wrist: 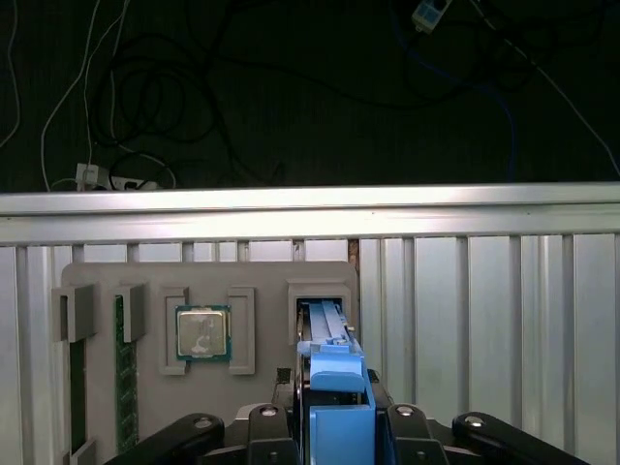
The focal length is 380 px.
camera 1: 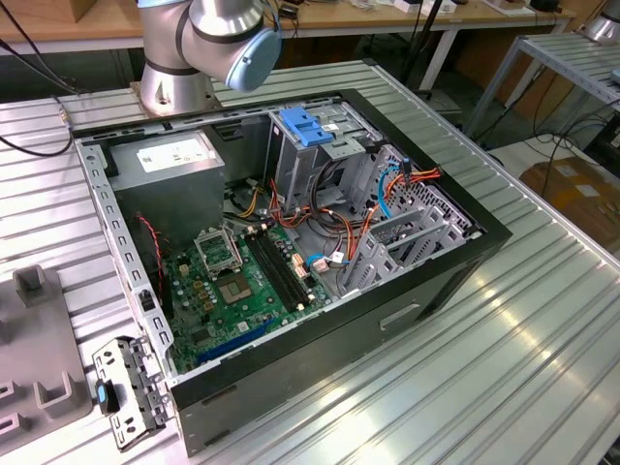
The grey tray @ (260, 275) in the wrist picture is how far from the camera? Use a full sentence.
The camera's distance to the grey tray @ (260, 275) in the wrist picture comes out to 26.8 cm.
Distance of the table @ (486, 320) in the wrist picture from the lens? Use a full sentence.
Measured from the camera, the table @ (486, 320) in the wrist picture is 28.1 cm away.
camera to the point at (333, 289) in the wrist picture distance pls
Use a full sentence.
The camera's distance to the point at (333, 289) in the wrist picture comes out to 24.3 cm.
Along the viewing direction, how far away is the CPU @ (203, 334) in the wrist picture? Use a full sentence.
The distance between the lens and the CPU @ (203, 334) in the wrist picture is 25.6 cm.
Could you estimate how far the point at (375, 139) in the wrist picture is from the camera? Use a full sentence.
The scene depth at the point at (375, 139) in the wrist picture is 111.1 cm.
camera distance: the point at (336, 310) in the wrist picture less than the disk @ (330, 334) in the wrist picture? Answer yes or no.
no
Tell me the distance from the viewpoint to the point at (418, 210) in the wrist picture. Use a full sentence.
The distance between the lens and the point at (418, 210) in the wrist picture is 27.9 cm.
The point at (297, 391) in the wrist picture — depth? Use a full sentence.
The camera's distance to the point at (297, 391) in the wrist picture comes out to 13.3 cm.
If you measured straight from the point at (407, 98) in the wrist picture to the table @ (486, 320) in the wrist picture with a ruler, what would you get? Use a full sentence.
The point at (407, 98) in the wrist picture and the table @ (486, 320) in the wrist picture are 96.5 cm apart.
